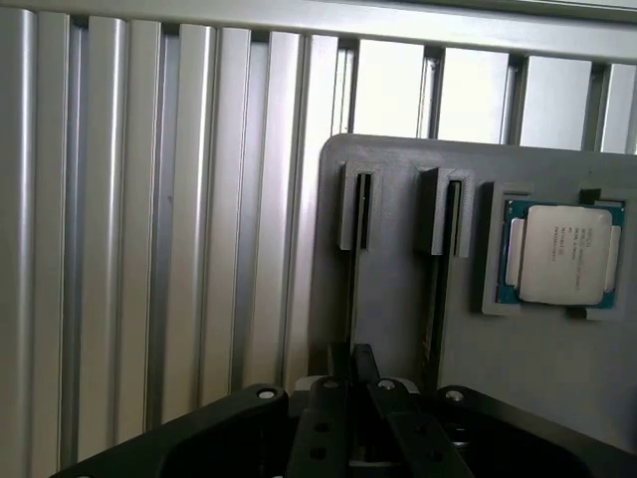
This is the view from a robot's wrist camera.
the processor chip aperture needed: 5.1 centimeters
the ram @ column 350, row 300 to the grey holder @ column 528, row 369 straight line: 9.2 centimeters
